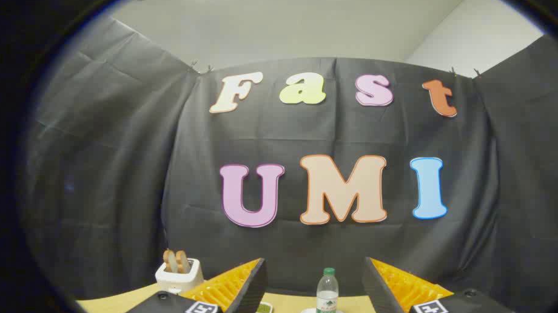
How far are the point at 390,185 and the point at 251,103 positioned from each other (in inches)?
31.71

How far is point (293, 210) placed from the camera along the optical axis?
2.479 ft

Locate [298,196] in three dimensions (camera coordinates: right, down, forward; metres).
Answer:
(0.073, 0.181, 0.770)

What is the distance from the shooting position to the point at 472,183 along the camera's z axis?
1.763 ft

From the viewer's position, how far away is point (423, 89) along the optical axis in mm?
770

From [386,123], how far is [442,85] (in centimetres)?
50.2

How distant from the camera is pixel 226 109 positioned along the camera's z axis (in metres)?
1.057

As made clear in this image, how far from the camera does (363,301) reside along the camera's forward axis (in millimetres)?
465

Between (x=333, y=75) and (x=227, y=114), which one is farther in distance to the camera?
(x=227, y=114)

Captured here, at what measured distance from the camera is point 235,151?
93.0 centimetres

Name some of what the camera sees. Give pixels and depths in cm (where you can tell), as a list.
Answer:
- clear water bottle (327, 296)
- white toaster (179, 272): 47.3 cm
- small white dish (262, 312): 43.1 cm

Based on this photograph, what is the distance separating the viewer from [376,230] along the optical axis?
0.633 meters

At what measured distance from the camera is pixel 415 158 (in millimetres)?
680

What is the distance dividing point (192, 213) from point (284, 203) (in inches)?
18.88

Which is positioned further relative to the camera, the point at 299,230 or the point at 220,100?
the point at 220,100

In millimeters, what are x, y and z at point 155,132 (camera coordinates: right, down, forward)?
(-745, -191, 1012)

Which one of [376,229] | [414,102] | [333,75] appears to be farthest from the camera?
[333,75]

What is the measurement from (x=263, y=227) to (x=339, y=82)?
86.3 centimetres
